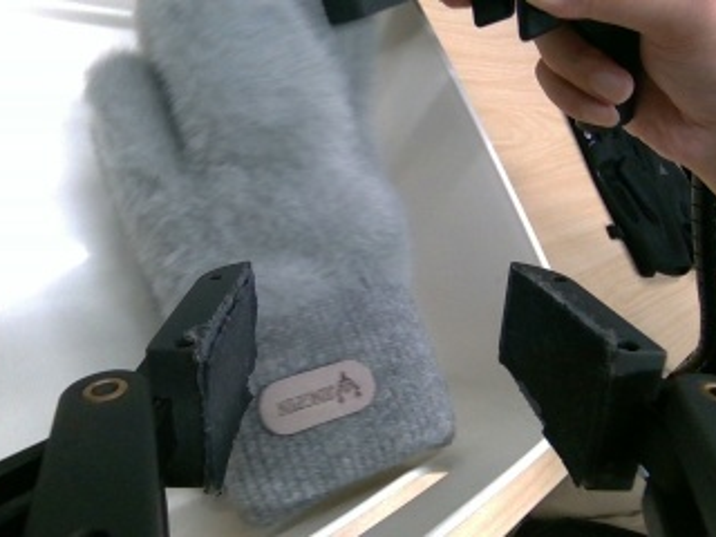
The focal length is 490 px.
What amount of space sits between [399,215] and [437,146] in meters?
0.05

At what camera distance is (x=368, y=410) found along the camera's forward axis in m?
0.16

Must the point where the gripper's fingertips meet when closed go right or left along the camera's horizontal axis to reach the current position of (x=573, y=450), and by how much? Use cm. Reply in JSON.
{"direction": "right", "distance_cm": 3.0}

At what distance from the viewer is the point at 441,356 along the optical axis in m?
0.22

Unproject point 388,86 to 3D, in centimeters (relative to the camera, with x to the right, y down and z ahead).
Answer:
(1.4, -8.7, 23.2)

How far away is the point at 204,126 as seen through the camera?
16.9cm

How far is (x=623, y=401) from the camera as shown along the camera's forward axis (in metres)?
0.07

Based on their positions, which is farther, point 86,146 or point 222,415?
point 86,146

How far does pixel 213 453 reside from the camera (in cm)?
7.4

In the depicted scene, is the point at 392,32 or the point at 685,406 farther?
the point at 392,32

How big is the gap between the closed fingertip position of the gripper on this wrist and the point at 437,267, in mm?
114

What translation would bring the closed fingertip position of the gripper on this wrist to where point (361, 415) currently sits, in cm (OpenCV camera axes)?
(-0.4, 4.1, 4.8)

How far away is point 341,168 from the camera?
0.18 m

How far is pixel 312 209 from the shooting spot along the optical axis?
0.568ft

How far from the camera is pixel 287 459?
15.5cm

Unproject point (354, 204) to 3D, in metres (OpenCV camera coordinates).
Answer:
(-0.001, -0.023, 0.176)

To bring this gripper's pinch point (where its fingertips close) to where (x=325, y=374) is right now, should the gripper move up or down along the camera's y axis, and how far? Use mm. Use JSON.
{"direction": "down", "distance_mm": 28}

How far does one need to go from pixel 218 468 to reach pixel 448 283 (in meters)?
0.16

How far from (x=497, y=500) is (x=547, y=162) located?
0.954ft

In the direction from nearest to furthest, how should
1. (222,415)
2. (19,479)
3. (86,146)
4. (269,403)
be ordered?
(19,479) < (222,415) < (269,403) < (86,146)

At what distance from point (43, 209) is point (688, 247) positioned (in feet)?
1.81

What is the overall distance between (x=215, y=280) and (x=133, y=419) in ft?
0.12

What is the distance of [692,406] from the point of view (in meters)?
0.06

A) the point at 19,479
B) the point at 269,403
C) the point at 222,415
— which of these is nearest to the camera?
the point at 19,479

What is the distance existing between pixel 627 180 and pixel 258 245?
43.9cm

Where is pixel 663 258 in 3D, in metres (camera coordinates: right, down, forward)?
(0.278, -0.009, 0.451)

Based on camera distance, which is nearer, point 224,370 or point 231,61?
point 224,370
